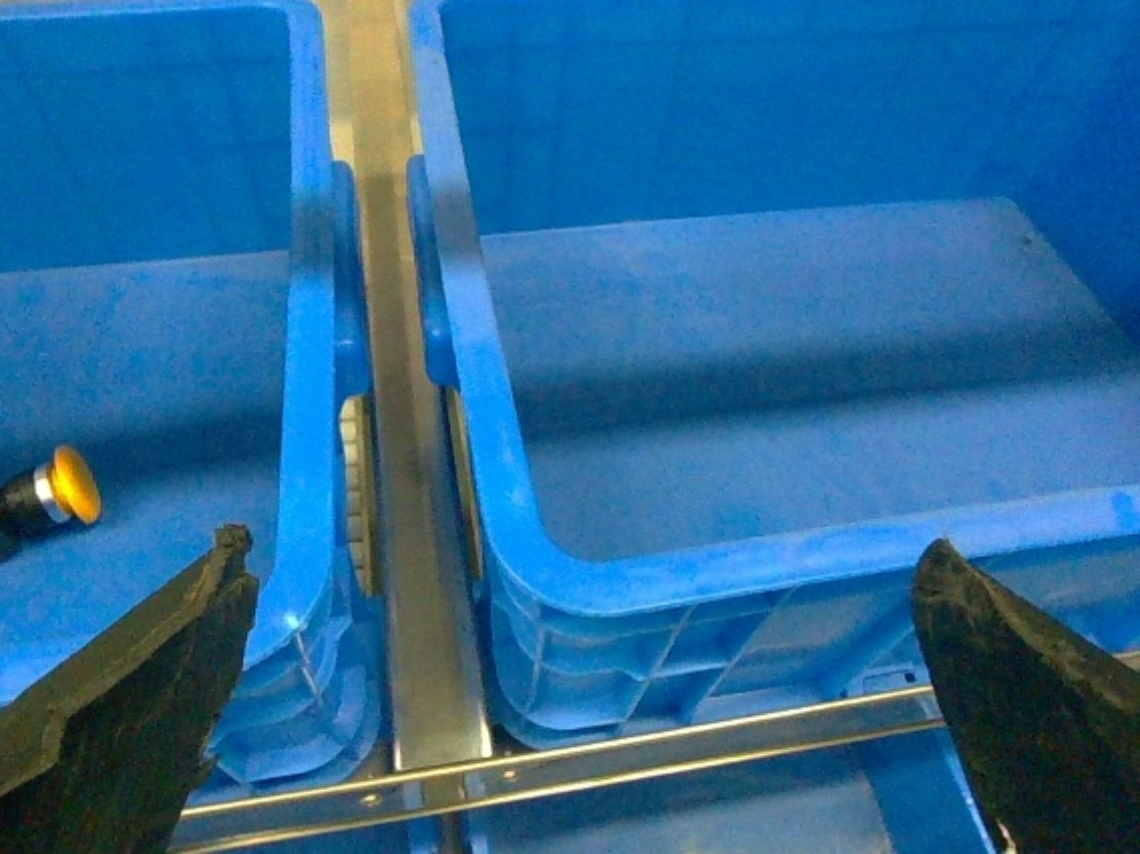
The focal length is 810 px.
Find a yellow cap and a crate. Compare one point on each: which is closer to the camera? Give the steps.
Yellow cap: pixel (75, 487), depth: about 36.3 cm
Crate: pixel (781, 246), depth: about 51.5 cm
Depths: 36.3 < 51.5
Closer to the camera: yellow cap
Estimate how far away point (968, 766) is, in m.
0.091
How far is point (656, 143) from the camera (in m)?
0.469
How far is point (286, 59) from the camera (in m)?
0.385
